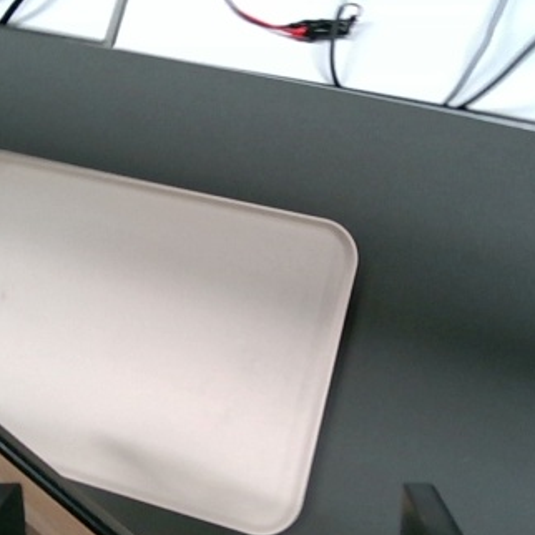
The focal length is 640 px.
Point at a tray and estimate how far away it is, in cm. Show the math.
Position in the image: (147, 329)
Edges: (92, 484), (159, 186)
Span in the image = sqrt((159 - 92)^2 + (484 - 186)^2) = 305 px
Actual span: about 27.5 cm
Distance = focal length * actual span / span in the image = 640 * 27.5 / 305 = 57.7 cm
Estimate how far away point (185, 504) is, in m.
0.548
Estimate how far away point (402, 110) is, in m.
0.573
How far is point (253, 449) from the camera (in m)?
0.547
